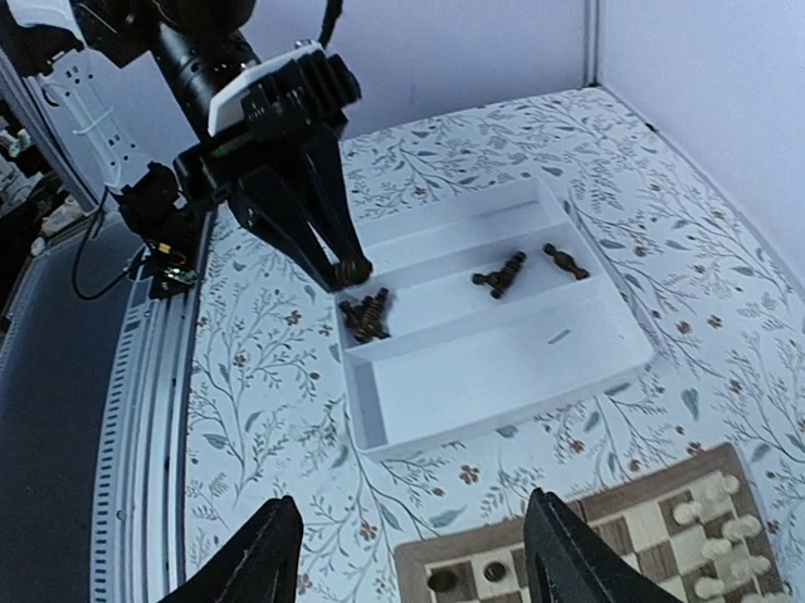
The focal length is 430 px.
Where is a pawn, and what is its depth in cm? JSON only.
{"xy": [686, 511], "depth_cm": 24.3}
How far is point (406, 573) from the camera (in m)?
0.268
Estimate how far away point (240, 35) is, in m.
0.209
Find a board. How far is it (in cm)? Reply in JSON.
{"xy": [630, 515], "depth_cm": 25.8}
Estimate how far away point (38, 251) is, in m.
0.720
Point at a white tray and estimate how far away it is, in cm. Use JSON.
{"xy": [471, 363], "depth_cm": 39.1}
